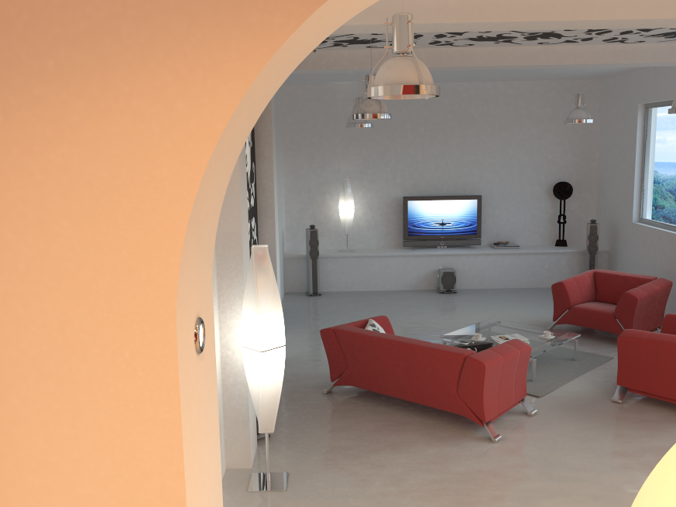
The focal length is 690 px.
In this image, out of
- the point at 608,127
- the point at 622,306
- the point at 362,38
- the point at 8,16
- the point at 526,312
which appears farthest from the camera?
the point at 608,127

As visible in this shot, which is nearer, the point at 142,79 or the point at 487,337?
the point at 142,79

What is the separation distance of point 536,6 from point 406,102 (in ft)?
23.3

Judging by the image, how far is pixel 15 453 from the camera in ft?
5.59

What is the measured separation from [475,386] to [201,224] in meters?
4.32

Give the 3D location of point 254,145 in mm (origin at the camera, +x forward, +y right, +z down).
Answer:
(7661, -933, -1209)

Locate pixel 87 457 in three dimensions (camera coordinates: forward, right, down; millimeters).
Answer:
(1707, -624, 510)

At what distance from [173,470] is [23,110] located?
94cm

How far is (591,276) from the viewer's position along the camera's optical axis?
9.21m

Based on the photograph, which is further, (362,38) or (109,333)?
(362,38)

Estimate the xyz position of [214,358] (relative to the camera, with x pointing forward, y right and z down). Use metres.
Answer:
(2.15, -0.39, 0.33)

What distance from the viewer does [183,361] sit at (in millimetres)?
1723

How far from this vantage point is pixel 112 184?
160 cm

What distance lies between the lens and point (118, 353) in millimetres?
1666

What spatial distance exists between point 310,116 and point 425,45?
4.79 metres

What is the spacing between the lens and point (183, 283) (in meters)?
1.70

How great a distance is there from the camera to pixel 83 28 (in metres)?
1.55

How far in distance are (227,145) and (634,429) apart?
17.5 ft

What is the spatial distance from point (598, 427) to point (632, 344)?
935 mm

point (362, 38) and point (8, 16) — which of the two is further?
point (362, 38)

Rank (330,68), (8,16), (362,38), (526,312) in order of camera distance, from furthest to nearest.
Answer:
1. (526,312)
2. (330,68)
3. (362,38)
4. (8,16)

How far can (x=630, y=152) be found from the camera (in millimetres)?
10710

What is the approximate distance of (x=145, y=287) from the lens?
164cm
